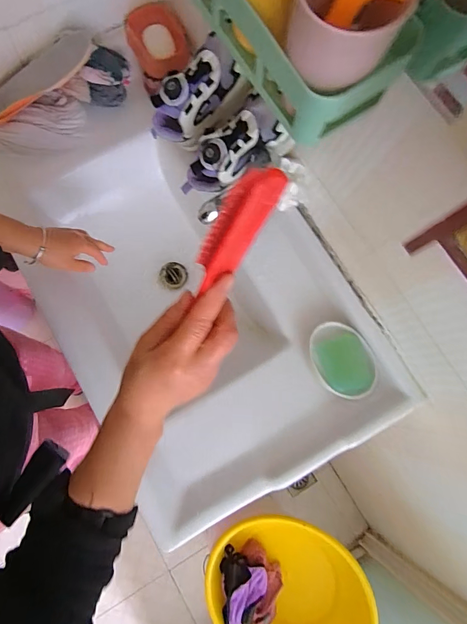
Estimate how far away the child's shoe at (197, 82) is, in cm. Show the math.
Opposite edges: (222, 42), (154, 136)
Real size across the line of sight ~ 17.8 cm
Size in pixels = sqrt((222 - 154)**2 + (136 - 42)**2) = 116 px
Focal length ~ 360 px
Depth = focal length * real size / size in pixels = 360 * 17.8 / 116 = 55.2 cm
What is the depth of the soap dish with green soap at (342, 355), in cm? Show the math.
Opposite edges: (342, 324), (342, 398)
Real size across the line of sight ~ 11.8 cm
Size in pixels = 398 - 324 = 74 px
Depth = focal length * real size / size in pixels = 360 * 11.8 / 74 = 57.4 cm
